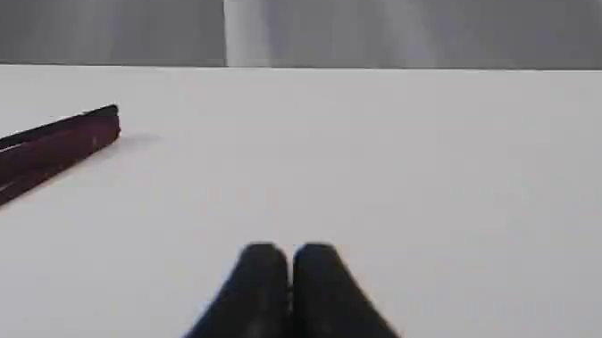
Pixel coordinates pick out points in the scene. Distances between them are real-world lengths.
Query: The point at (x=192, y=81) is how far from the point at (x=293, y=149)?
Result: approximately 14.8 centimeters
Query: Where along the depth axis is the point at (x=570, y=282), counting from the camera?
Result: approximately 46.5 centimeters
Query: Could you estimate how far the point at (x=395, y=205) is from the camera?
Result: approximately 53.1 centimeters
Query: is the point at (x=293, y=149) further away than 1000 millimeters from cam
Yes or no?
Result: no
